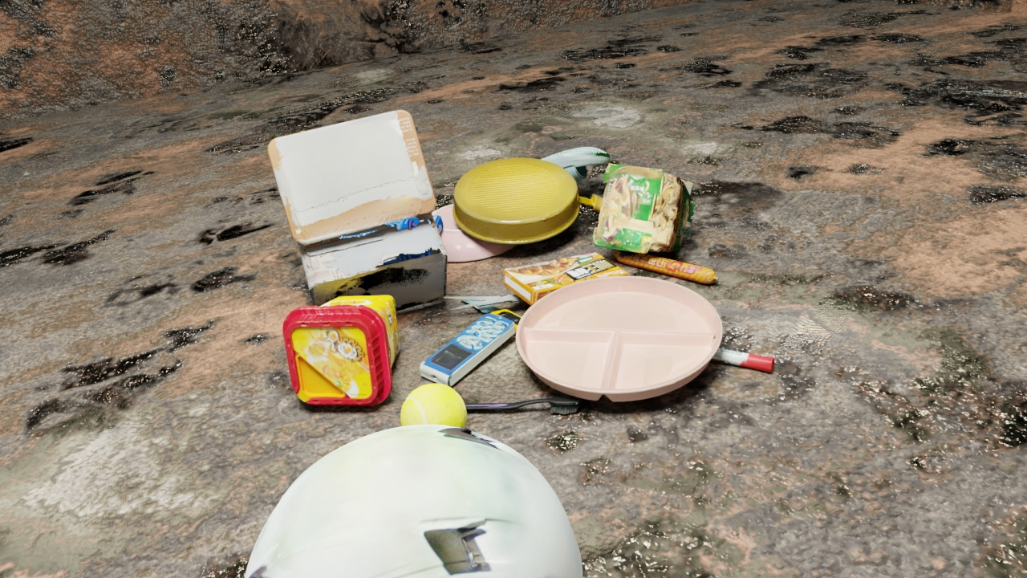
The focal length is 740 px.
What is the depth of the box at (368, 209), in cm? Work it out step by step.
Edges: (355, 119), (401, 308)
True size ≈ 24.3 cm
Size in pixels = √((401 − 355)² + (308 − 119)²) = 195 px
Distance = focal length × true size ÷ size in pixels = 740 × 24.3 ÷ 195 = 92.2 cm
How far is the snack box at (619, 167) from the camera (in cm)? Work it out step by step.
Edges: (603, 173), (692, 183)
True size ≈ 14.7 cm
Size in pixels = √((692 − 603)² + (183 − 173)²) = 90 px
Distance = focal length × true size ÷ size in pixels = 740 × 14.7 ÷ 90 = 120.9 cm
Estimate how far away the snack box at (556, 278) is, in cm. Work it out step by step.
Edges: (507, 288), (620, 267)
True size ≈ 15.2 cm
Size in pixels = √((620 − 507)² + (288 − 267)²) = 115 px
Distance = focal length × true size ÷ size in pixels = 740 × 15.2 ÷ 115 = 97.8 cm
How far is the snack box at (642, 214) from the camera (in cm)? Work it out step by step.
Edges: (600, 208), (693, 208)
True size ≈ 13.3 cm
Size in pixels = 693 − 600 = 93 px
Distance = focal length × true size ÷ size in pixels = 740 × 13.3 ÷ 93 = 105.8 cm
